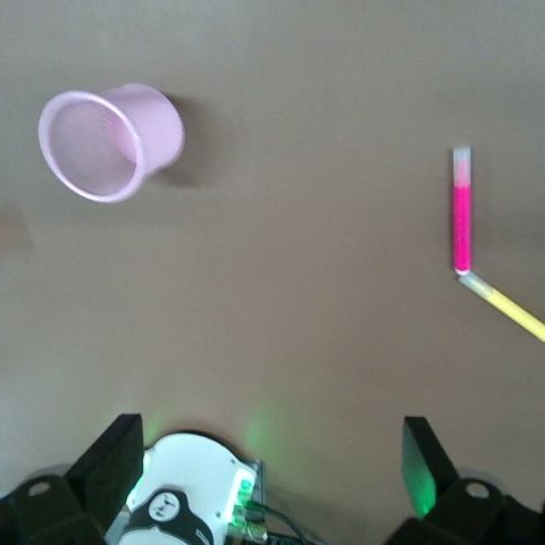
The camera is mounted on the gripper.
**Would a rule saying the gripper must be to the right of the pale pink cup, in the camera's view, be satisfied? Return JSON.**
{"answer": "yes"}

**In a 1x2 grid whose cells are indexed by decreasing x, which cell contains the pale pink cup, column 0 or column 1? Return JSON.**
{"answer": "column 1"}

